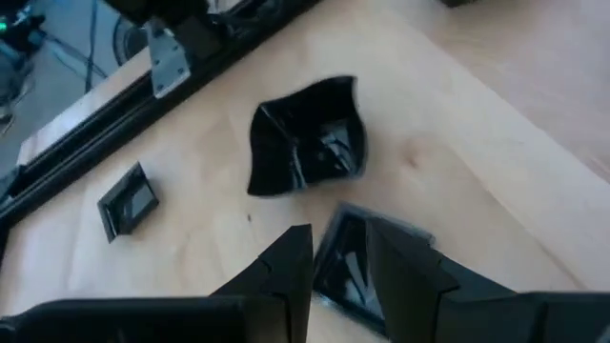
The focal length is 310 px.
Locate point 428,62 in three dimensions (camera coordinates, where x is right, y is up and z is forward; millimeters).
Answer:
(90, 84, 229)

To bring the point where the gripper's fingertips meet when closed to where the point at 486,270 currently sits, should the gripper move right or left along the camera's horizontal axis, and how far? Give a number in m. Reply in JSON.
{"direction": "right", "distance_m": 0.084}

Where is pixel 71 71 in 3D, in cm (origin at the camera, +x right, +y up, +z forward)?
(-203.1, 88.1, 262.1)

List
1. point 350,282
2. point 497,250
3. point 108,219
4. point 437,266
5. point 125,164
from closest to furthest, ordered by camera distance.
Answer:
point 437,266, point 497,250, point 350,282, point 108,219, point 125,164

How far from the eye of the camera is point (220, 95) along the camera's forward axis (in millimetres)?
325

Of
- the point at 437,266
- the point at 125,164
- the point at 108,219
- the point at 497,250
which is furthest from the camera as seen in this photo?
the point at 125,164

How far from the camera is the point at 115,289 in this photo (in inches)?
10.79

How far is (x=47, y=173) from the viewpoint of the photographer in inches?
15.44

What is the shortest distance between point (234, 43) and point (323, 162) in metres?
0.200

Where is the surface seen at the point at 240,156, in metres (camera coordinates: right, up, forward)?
(-0.059, 0.016, 0.274)

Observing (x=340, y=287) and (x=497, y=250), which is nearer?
(x=497, y=250)

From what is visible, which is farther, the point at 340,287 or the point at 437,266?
the point at 340,287

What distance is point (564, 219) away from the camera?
155 mm

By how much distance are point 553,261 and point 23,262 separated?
498 millimetres

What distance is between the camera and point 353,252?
0.190 metres

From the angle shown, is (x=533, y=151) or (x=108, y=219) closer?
(x=533, y=151)

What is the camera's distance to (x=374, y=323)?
171 mm

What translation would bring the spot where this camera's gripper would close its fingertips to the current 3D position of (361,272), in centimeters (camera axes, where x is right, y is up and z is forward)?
(2.2, -3.9, 7.5)

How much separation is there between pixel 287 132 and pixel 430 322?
0.186m

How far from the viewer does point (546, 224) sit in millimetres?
158

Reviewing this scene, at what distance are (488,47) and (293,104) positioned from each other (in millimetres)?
142

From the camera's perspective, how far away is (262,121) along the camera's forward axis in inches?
9.12

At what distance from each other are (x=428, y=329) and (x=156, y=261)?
0.260 meters

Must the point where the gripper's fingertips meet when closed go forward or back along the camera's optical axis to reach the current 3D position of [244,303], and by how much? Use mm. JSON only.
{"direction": "back", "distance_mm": 74}

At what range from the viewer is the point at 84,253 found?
1.031 ft

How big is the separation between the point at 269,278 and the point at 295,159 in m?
0.163

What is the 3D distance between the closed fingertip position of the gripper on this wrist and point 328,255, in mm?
93
